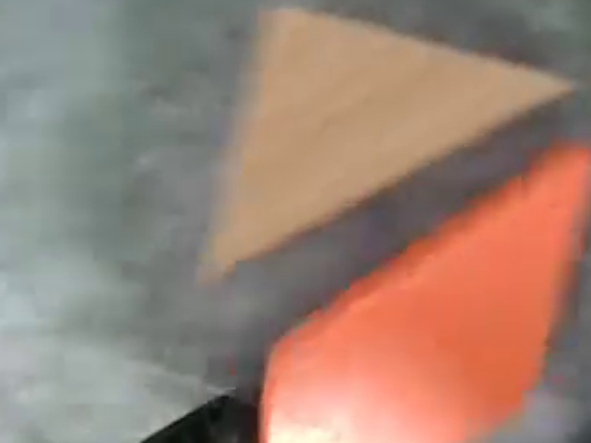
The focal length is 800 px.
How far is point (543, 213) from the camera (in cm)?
9.4
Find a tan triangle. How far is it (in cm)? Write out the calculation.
Position in the image: (347, 129)
Edge pixels: (300, 8), (392, 183)
Apparent span = sqrt((392 - 300)^2 + (183 - 8)^2) = 198 px
True span: about 2.4 cm
Depth = focal length * true span / apparent span = 800 * 2.4 / 198 = 9.7 cm
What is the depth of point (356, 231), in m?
0.106
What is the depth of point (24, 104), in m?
0.105
